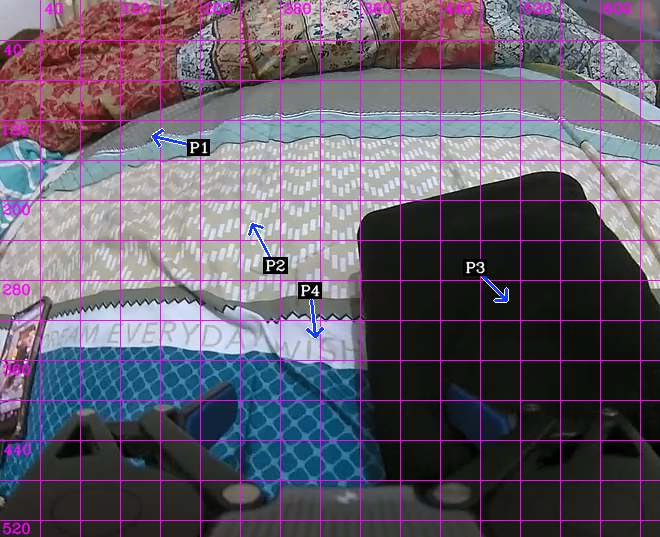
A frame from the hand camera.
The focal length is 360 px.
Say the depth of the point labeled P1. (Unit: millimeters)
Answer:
515
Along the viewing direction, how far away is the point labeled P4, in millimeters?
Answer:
228
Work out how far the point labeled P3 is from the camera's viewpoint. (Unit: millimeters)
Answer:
159
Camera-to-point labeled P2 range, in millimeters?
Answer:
319
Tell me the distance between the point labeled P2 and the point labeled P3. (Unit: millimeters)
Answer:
230
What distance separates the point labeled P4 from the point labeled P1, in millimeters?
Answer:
486
